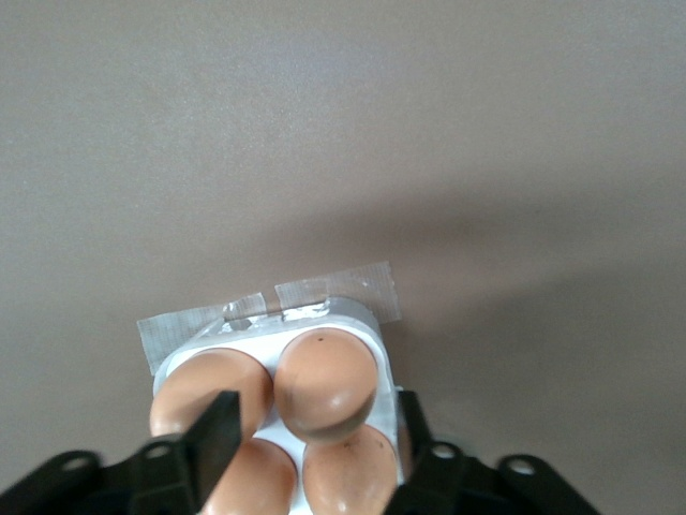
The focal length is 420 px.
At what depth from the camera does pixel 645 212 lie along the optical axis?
19.1 centimetres

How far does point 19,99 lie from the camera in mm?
189

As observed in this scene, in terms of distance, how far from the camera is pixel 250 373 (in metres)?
0.166

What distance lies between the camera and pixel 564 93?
0.181 metres

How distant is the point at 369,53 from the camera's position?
18.0 cm

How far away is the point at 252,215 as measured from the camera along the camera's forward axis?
196mm

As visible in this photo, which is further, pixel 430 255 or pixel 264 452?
pixel 430 255

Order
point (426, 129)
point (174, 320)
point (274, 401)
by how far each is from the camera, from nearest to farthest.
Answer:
point (274, 401), point (426, 129), point (174, 320)

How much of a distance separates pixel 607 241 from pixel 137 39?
0.234 metres

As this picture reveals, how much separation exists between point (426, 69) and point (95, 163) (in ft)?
0.518

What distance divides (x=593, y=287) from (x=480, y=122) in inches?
3.78

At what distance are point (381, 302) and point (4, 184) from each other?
0.189 m

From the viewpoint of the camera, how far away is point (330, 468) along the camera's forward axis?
0.540 ft

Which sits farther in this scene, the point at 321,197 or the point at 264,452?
the point at 321,197

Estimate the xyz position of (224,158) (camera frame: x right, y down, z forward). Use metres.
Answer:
(-0.056, -0.047, 0.191)

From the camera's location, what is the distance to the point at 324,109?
0.185 metres

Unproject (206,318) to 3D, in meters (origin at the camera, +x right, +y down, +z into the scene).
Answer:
(-0.070, 0.029, 0.207)

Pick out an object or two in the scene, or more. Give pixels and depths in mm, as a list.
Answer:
- box (359, 319): 181 mm
